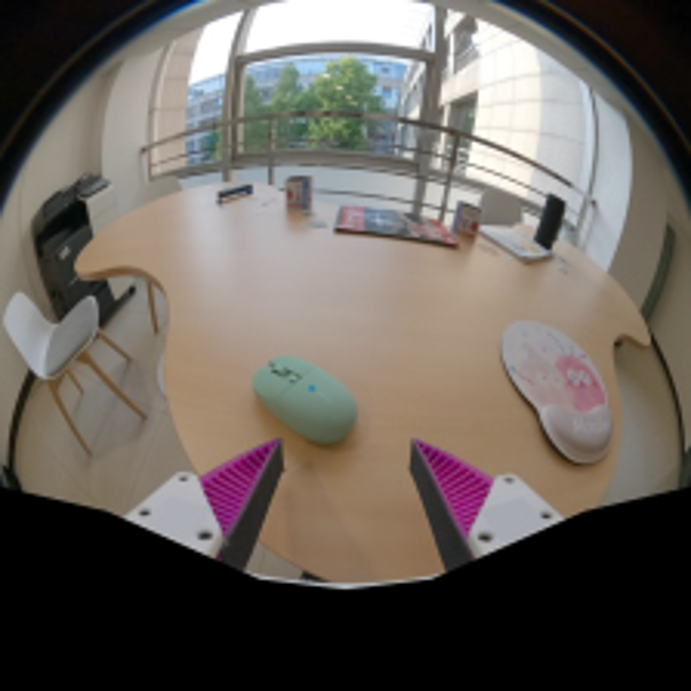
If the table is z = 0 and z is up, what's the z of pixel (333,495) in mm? 0 mm
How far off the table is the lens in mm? 212 mm
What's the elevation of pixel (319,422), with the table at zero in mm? 26 mm
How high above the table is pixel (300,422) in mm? 21 mm
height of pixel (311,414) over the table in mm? 29 mm
